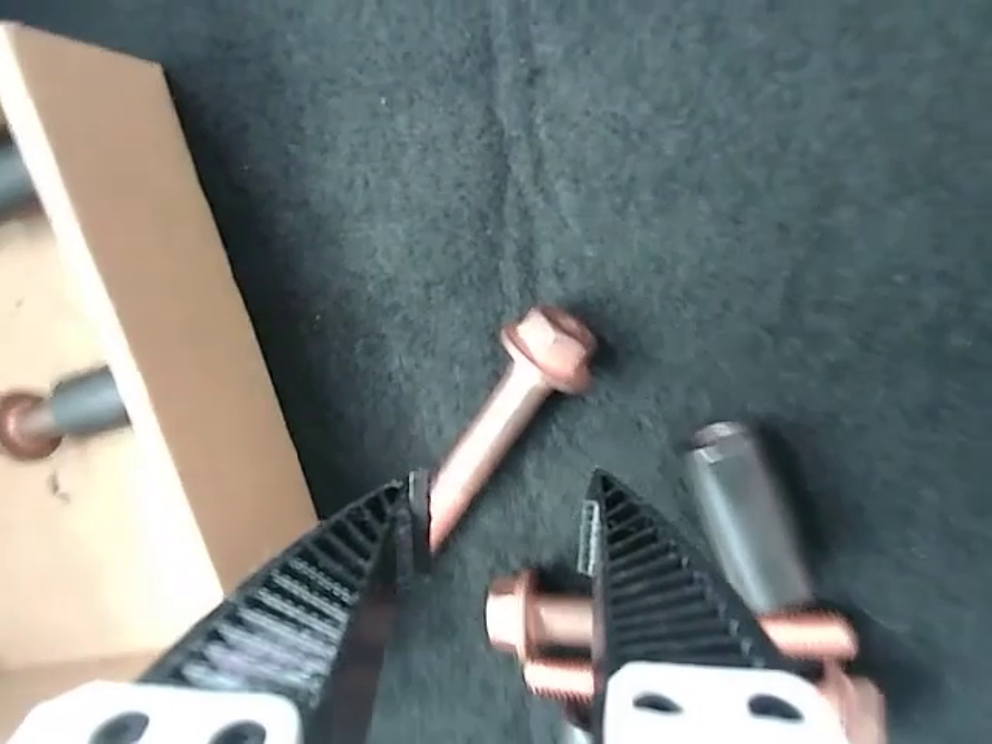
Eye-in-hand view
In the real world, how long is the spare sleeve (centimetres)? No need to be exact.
around 4cm
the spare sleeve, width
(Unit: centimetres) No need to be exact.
around 2cm
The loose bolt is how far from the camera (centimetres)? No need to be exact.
around 15cm
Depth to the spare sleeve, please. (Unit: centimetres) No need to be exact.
around 14cm
